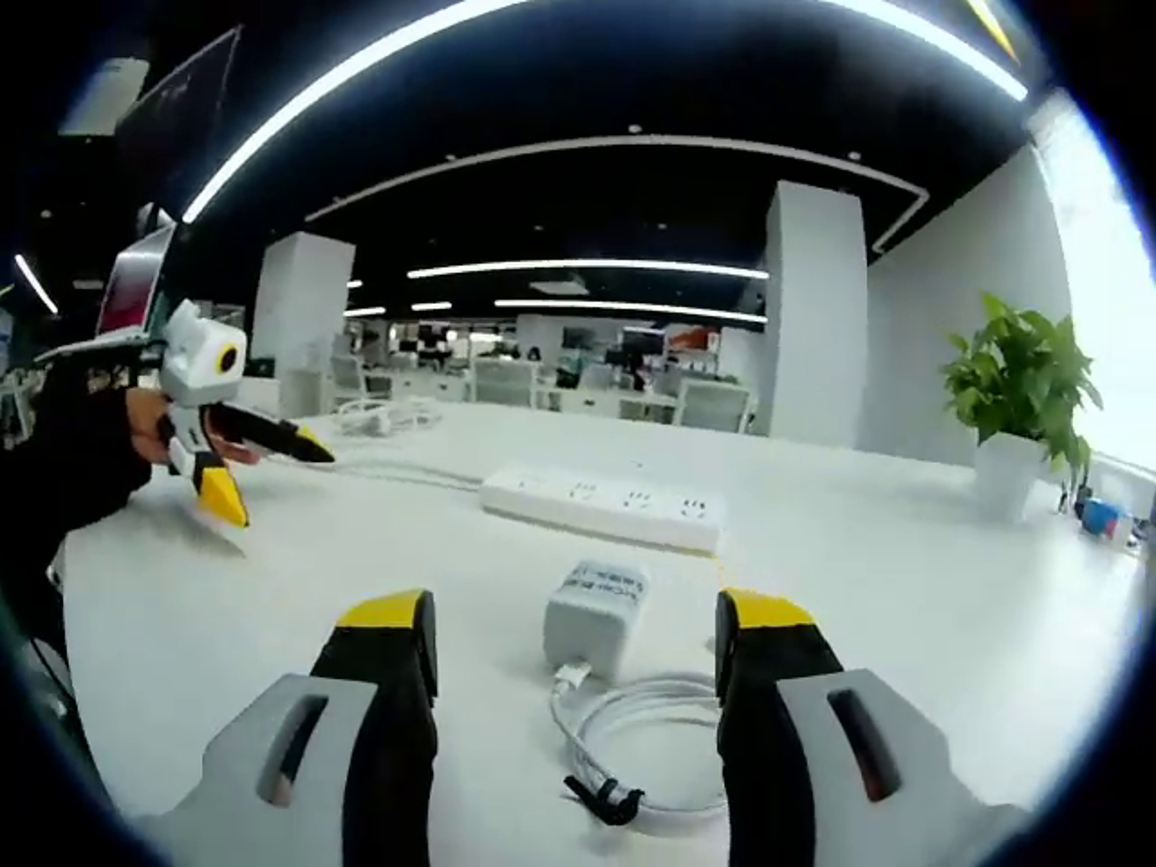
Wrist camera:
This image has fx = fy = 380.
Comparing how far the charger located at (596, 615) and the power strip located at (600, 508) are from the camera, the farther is the power strip.
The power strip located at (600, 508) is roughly 5.3cm across.
